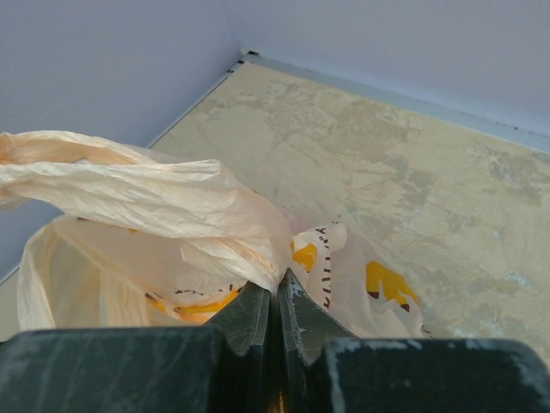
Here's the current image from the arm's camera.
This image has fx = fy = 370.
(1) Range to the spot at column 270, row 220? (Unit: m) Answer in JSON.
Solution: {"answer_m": 0.134}
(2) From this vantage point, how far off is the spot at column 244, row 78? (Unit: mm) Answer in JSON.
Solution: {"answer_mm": 668}
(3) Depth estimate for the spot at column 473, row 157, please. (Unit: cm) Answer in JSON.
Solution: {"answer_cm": 40.2}
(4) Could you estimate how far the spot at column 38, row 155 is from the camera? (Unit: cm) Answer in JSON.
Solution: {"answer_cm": 16.5}
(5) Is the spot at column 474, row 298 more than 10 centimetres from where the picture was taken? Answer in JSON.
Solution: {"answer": true}
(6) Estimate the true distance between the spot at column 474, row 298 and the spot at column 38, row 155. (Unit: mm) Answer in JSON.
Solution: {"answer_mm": 335}
